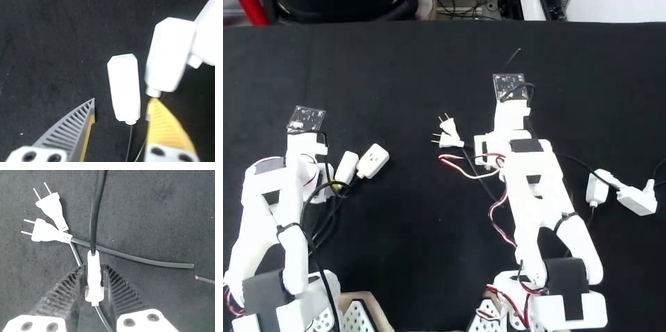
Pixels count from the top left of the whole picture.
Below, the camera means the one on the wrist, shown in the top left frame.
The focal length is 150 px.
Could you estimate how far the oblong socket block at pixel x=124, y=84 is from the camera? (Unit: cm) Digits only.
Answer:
11
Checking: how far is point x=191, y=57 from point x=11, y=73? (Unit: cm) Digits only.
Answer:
16
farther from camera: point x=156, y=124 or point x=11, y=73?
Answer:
point x=11, y=73
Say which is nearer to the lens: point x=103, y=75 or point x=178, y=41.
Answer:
point x=178, y=41
